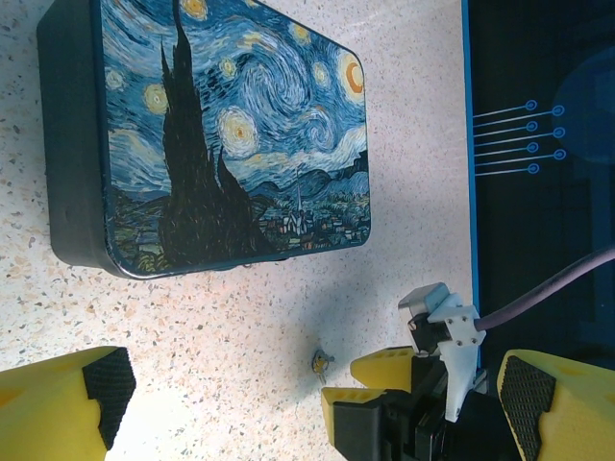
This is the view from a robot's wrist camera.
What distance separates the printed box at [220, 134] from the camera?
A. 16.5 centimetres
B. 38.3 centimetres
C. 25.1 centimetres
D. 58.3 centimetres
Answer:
A
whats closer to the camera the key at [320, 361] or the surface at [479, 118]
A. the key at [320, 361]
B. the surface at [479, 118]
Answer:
A
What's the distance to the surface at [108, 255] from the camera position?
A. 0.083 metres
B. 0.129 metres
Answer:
B
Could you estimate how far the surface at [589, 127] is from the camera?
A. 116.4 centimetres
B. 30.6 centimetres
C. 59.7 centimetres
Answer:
C
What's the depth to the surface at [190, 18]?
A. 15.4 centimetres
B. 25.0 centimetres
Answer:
A
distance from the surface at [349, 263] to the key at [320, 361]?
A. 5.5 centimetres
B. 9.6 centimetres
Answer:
B
